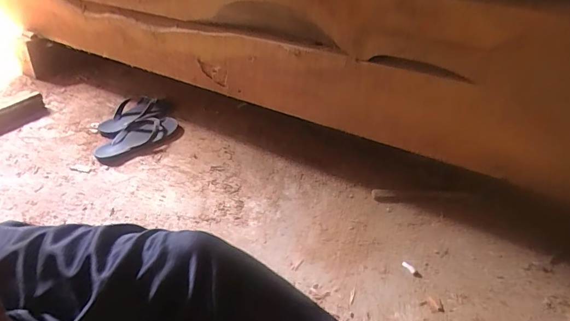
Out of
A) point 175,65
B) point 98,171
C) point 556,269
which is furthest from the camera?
point 175,65

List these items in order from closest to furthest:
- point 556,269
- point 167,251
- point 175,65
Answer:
1. point 167,251
2. point 556,269
3. point 175,65

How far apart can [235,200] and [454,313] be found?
0.492 metres

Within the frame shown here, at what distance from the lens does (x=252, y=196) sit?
2.883 feet

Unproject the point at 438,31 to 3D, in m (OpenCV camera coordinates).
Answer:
(0.280, -0.234, 0.685)

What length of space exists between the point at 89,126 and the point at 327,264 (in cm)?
83.8

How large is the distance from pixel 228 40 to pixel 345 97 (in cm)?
31.9

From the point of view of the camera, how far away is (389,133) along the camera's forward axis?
2.811ft

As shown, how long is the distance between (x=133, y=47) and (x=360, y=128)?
0.717 m

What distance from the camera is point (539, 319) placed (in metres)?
0.635

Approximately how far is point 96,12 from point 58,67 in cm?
43.2

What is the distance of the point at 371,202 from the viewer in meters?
0.876

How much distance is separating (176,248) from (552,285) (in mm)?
697

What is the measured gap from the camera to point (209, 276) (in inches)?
13.63

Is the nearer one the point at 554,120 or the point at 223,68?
the point at 554,120

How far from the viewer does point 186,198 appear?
865 mm

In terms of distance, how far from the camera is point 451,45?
2.336 feet

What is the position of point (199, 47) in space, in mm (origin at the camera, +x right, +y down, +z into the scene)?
(-224, -295, 987)

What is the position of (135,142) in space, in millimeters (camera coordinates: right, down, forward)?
(-418, -50, 1055)

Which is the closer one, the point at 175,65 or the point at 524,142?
the point at 524,142

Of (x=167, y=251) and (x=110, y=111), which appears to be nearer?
(x=167, y=251)

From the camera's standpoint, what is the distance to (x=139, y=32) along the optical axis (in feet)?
3.553

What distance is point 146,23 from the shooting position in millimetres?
1066
